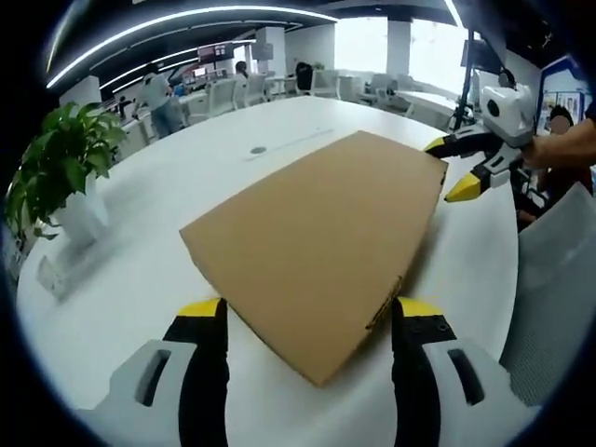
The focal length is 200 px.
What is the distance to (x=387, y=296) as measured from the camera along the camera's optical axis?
10.3 cm

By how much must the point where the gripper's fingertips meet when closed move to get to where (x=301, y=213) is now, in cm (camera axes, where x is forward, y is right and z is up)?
(2.9, -0.1, 5.3)

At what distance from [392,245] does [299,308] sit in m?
0.078

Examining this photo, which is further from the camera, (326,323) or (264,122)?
(264,122)

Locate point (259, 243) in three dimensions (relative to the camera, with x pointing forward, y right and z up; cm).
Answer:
(13.2, -3.2, -1.8)

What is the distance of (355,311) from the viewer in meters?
0.098

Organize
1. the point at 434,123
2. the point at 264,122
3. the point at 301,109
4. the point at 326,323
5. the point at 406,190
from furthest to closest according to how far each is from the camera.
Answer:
the point at 434,123 → the point at 301,109 → the point at 264,122 → the point at 406,190 → the point at 326,323

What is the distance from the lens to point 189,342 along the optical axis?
61 millimetres

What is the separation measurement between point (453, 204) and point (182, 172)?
595 millimetres

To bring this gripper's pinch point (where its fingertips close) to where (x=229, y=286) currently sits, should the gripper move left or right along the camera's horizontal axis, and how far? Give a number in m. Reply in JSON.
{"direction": "left", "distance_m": 0.044}

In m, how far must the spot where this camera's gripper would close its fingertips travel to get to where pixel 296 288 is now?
0.019

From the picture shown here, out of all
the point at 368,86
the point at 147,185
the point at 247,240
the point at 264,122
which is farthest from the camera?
the point at 368,86

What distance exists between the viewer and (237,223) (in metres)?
0.146

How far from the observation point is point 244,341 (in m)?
0.160

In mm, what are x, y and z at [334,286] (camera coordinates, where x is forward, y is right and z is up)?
(110, 16, -40)

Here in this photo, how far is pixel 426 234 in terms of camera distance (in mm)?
253

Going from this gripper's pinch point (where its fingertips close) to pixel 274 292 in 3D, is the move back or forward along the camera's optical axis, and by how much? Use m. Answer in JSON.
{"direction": "back", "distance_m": 0.018}

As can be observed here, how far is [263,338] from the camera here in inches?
3.48

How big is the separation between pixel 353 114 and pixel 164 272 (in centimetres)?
79.9

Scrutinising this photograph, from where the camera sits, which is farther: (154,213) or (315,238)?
(154,213)

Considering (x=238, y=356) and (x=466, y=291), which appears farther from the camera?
(x=466, y=291)

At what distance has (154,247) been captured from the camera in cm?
24.3

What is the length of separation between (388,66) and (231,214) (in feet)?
18.318

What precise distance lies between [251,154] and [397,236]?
40.2cm

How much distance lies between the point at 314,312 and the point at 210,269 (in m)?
0.071

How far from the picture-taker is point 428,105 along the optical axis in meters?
1.609

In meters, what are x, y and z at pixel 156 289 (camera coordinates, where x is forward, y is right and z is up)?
(0.193, -0.196, -0.094)
